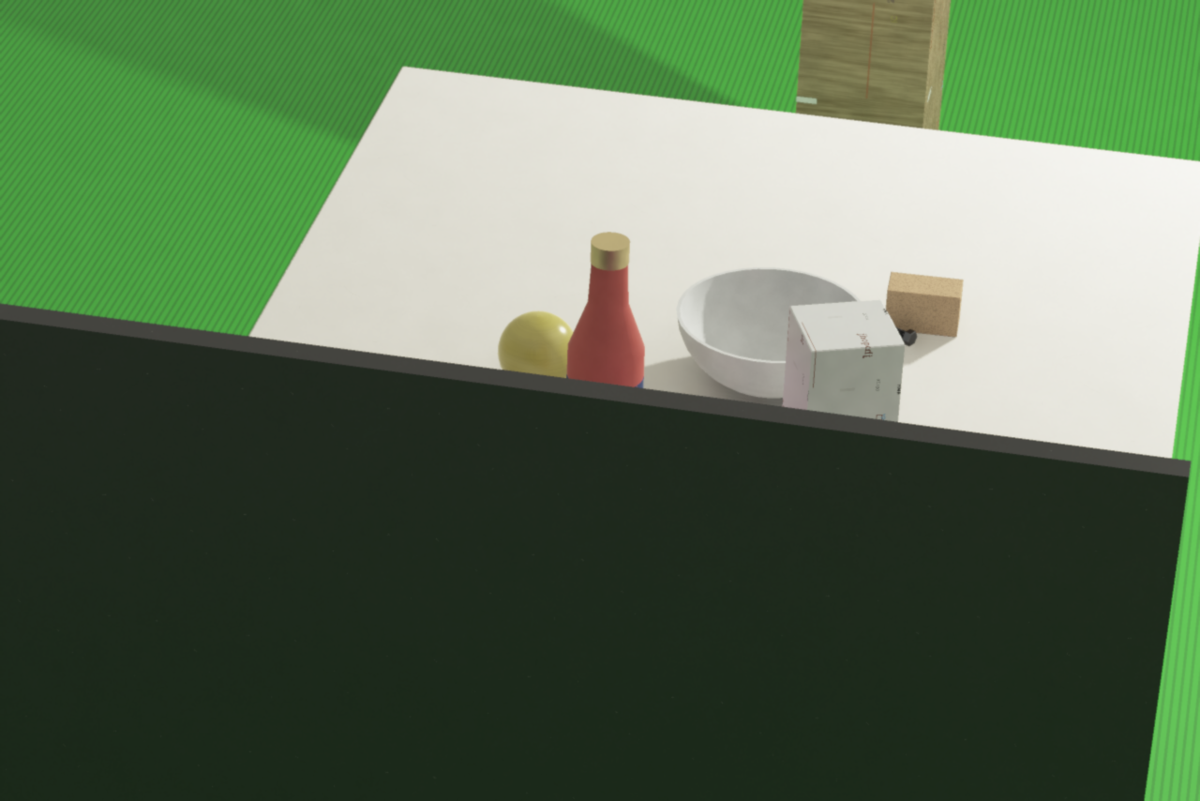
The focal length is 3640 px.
Between the spot at pixel (x=50, y=587) and the bowl at pixel (x=749, y=323), the one more in the foreground is the spot at pixel (x=50, y=587).
Seen from the camera, the spot at pixel (x=772, y=81) lies at a depth of 5.11 m.
Seen from the camera, of the bolt at pixel (x=907, y=336) and the spot at pixel (x=21, y=596) the further one is the bolt at pixel (x=907, y=336).
The camera sees the spot at pixel (x=885, y=654) at a depth of 2.38 m.
Looking through the camera, the ball at pixel (x=535, y=344) is about 2.97 m away.
The camera is separated from the box at pixel (x=924, y=303) by 3.10 m.
